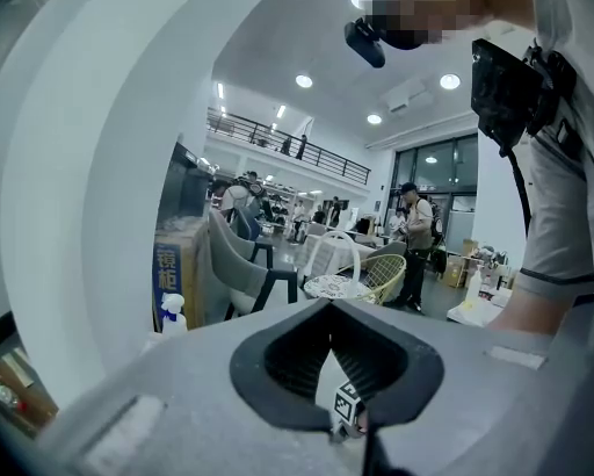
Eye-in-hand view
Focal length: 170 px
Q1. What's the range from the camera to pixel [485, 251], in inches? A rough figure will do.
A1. roughly 99 in

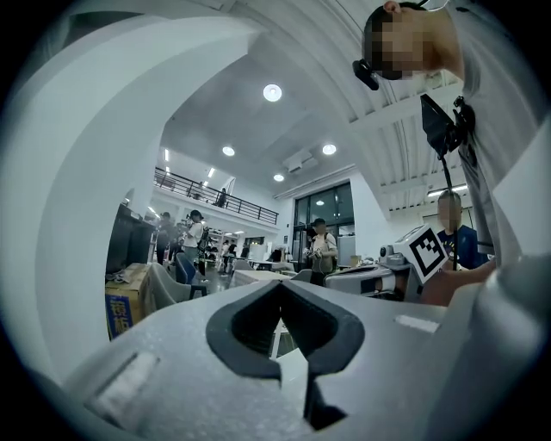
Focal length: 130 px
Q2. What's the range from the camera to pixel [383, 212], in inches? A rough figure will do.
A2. roughly 126 in

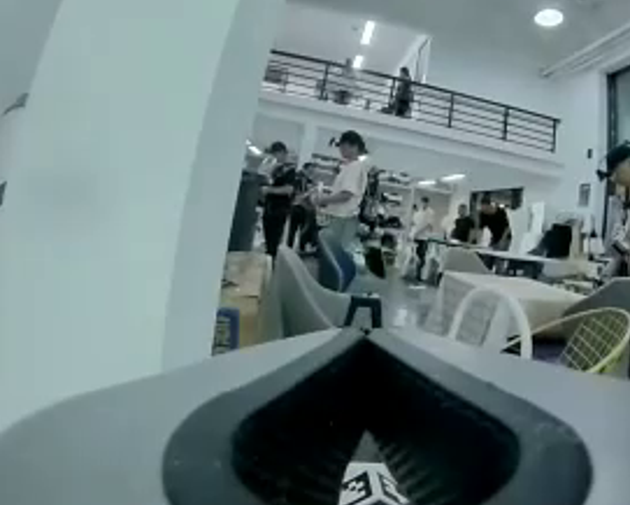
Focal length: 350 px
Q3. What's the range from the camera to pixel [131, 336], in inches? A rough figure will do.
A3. roughly 13 in

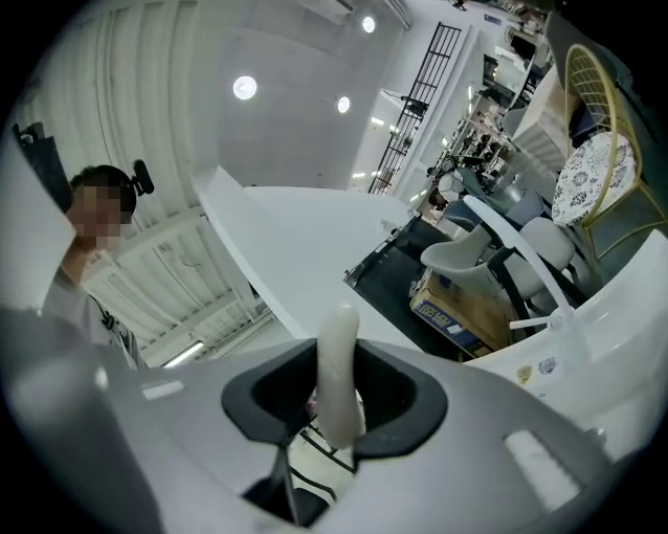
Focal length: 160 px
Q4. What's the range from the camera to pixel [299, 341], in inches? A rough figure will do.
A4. roughly 4 in

